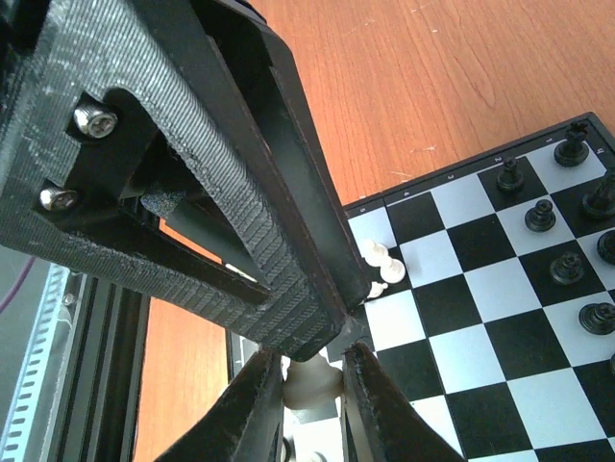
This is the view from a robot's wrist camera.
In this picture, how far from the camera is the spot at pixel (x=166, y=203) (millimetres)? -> 118 mm.
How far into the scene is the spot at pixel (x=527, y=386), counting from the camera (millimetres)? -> 192 mm.
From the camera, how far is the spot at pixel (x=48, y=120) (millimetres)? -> 69 mm.
